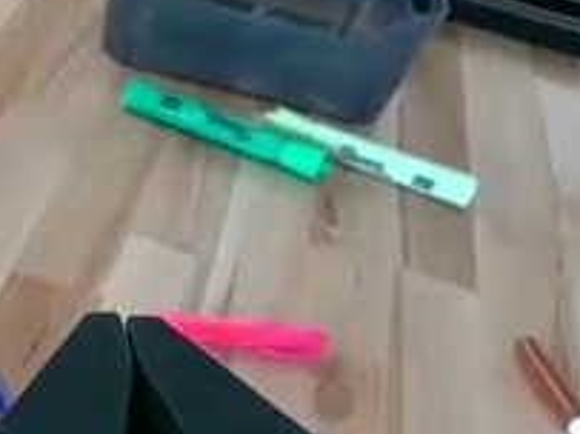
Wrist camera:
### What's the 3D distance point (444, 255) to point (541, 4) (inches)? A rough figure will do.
13in

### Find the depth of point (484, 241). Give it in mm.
543mm

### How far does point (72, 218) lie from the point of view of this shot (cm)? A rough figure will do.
45cm

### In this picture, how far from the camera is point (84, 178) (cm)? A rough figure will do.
47cm

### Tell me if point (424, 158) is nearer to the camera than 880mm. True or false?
True

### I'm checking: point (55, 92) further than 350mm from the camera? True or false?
True

